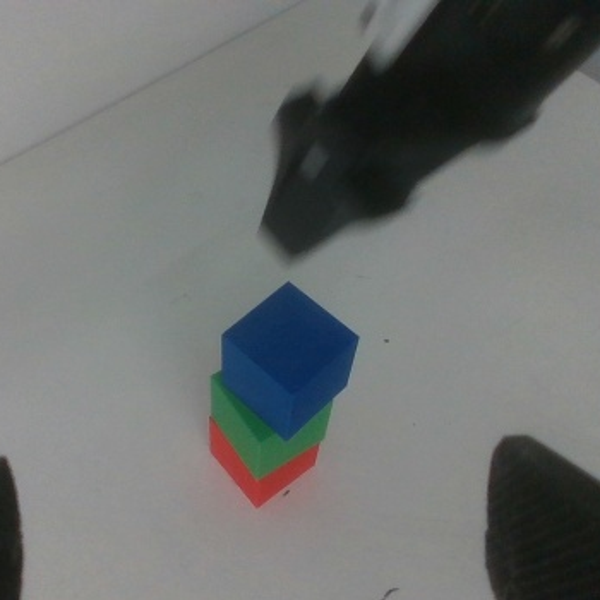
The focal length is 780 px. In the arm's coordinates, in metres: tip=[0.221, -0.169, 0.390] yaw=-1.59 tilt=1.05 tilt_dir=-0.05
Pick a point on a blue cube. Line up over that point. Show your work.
Blue cube: pixel (287, 345)
Going straight down, the gripper lands: below the image
Error right in the image ≈ 0.029 m
Error up in the image ≈ 0.175 m
Image right, in the arm's axes = (cos(yaw), sin(yaw)) = (cos(-1.59), sin(-1.59)) = (-0.019, -1.000)
Image up, in the arm's axes = (-sin(yaw), cos(yaw)) = (1.000, -0.019)
Move = error right × image right + error up × image up = 0.029 × (-0.019, -1.000) + 0.175 × (1.000, -0.019) = (0.174, -0.032) m
Target = tip + move = (0.221, -0.169) + (0.174, -0.032) = (0.395, -0.201) m
Length of the move = √(0.174² + (-0.032)²) = 0.177 m
Already lined up (within 0.02 m)? 0.177 ≥ 0.02, so no
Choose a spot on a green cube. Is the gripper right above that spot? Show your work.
Green cube: pixel (263, 451)
Going straight down, the gripper lands: below the image
Error right in the image ≈ 0.019 m
Error up in the image ≈ 0.153 m
Image right, in the arm's axes = (cos(yaw), sin(yaw)) = (cos(-1.59), sin(-1.59)) = (-0.019, -1.000)
Image up, in the arm's axes = (-sin(yaw), cos(yaw)) = (1.000, -0.019)
Move = error right × image right + error up × image up = 0.019 × (-0.019, -1.000) + 0.153 × (1.000, -0.019) = (0.153, -0.022) m
Target = tip + move = (0.221, -0.169) + (0.153, -0.022) = (0.374, -0.191) m
Length of the move = √(0.153² + (-0.022)²) = 0.155 m
Lined up (within 0.02 m)? 0.155 ≥ 0.02, so no
